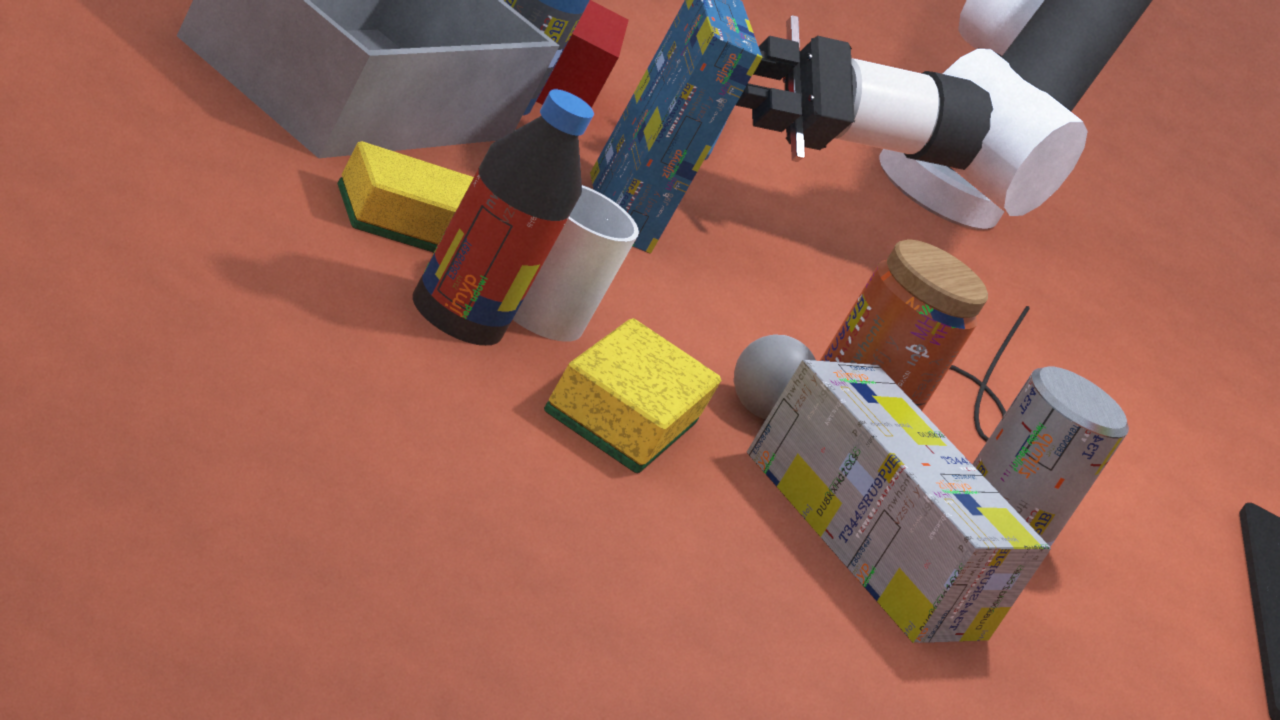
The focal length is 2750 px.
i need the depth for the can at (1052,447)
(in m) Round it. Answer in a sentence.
I'd estimate 1.8 metres.
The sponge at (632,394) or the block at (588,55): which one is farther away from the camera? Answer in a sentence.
The block is further away.
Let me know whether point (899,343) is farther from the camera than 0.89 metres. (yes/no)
yes
